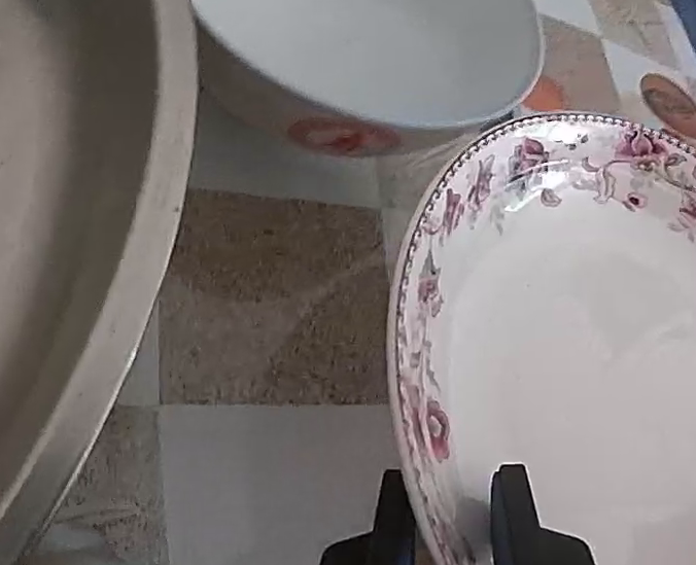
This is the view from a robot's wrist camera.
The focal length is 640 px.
What's the depth to the spot at pixel (429, 54), in mm?
Answer: Estimated at 196 millimetres.
How far off is the spot at pixel (243, 552) from the spot at pixel (146, 462), in mm?
Answer: About 32 millimetres apart.
Give the range difference of the spot at pixel (642, 261) relative to the spot at pixel (210, 557). I need it in mm.
Answer: Around 42 millimetres, I think.
I want to know how far the spot at pixel (221, 333) is from the camera. I need it in mm.
Answer: Depth: 163 millimetres.
depth of the spot at pixel (243, 552)
I need it in mm.
Answer: Depth: 142 millimetres.
Tell me the distance from the camera to the spot at pixel (146, 462). I need it in mm.
Answer: The camera is 143 millimetres from the spot at pixel (146, 462).
What's the 3D distance the spot at pixel (221, 333) to the spot at pixel (210, 557), in mm?
Answer: roughly 57 millimetres
What's the z-distance of the spot at pixel (595, 413) from the camera, in mm?
Answer: Around 153 millimetres.
